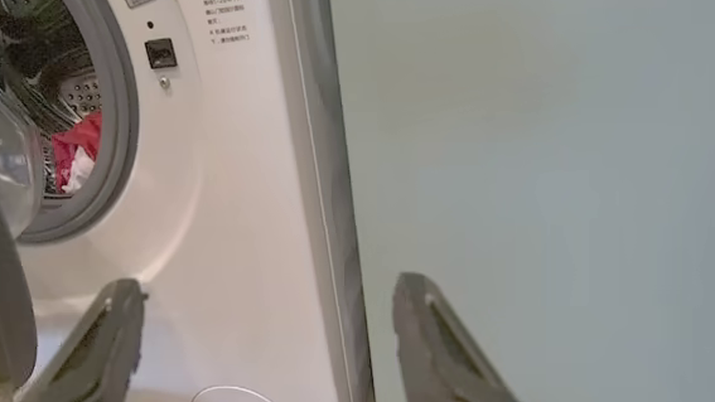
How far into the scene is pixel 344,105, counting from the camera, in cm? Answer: 45.2
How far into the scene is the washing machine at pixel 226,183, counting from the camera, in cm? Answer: 49.1
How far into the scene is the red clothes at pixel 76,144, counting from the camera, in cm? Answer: 64.6
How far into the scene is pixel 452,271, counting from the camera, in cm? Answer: 52.0
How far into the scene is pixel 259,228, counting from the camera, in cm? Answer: 51.1
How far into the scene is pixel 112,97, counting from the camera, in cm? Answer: 48.0
